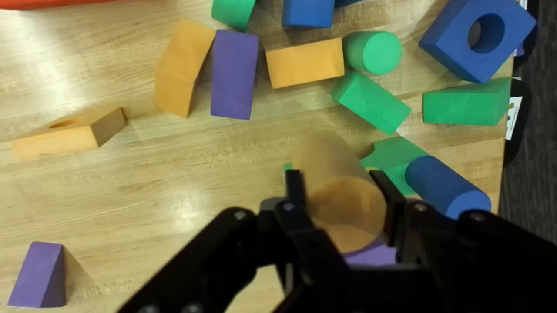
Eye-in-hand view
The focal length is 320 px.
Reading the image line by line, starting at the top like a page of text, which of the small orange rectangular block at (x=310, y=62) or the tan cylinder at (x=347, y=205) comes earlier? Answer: the small orange rectangular block
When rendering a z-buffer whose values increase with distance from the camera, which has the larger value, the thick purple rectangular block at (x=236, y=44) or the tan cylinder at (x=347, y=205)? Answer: the thick purple rectangular block
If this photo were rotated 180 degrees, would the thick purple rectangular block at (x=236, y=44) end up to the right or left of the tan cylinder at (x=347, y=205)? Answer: right
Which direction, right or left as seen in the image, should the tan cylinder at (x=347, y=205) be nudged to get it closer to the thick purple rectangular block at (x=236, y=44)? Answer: left
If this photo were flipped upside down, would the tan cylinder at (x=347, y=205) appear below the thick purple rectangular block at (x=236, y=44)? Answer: no
